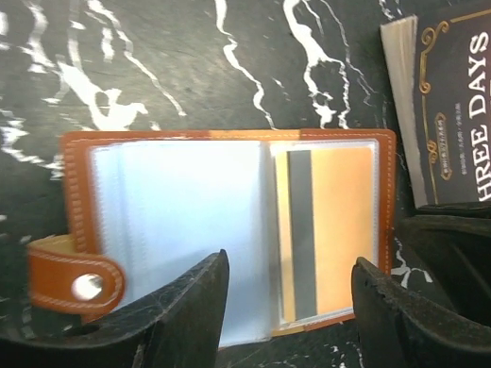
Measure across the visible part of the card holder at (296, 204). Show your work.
Real size: about 16.2 cm
Edges: (51, 238), (389, 238)
Size in pixels = 389 - 51 = 338 px
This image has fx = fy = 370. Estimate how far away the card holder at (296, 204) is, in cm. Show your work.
Distance from the camera = focal length * real size / size in pixels = 370 * 16.2 / 338 = 17.7 cm
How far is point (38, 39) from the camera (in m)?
0.135
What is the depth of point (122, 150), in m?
0.143
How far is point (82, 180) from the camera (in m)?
0.142
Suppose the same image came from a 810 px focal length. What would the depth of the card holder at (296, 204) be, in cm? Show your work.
Distance from the camera = focal length * real size / size in pixels = 810 * 16.2 / 338 = 38.8 cm
